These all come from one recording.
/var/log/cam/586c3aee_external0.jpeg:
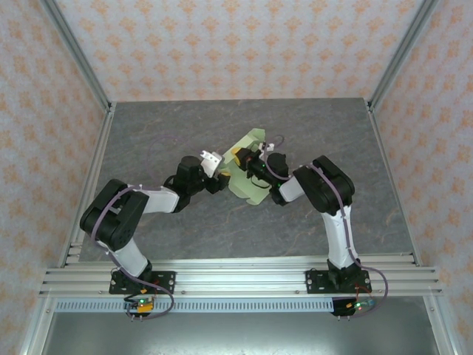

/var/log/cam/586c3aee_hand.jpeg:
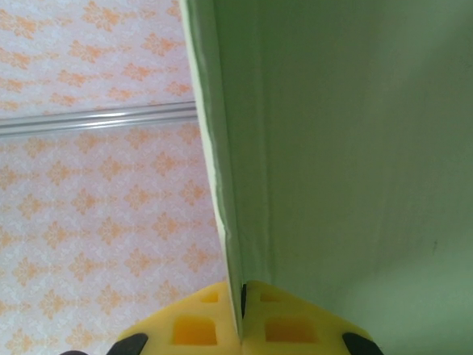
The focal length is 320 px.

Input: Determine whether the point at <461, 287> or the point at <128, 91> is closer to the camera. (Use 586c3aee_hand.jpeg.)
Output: point at <461, 287>
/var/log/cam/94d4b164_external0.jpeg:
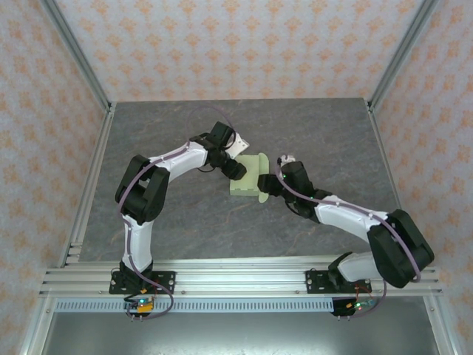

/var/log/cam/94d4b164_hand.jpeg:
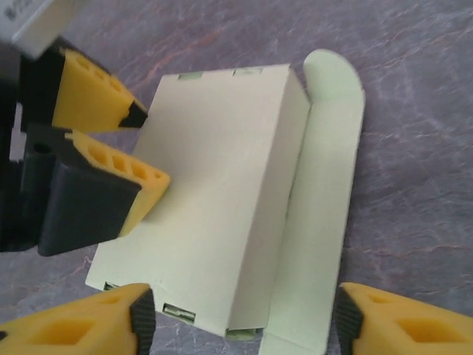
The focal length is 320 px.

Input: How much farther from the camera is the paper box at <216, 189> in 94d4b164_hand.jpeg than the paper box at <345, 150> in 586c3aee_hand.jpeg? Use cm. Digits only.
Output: 8.6
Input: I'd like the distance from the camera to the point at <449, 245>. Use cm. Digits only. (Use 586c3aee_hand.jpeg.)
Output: 10.2
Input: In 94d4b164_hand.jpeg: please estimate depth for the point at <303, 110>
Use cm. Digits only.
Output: 20.1
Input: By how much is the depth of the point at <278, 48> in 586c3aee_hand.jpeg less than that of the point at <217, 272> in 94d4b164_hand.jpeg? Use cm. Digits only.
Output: 7.8
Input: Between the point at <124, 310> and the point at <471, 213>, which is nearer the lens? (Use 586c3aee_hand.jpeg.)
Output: point at <471, 213>
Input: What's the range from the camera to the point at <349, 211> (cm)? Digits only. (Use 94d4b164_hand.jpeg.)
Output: 17.8
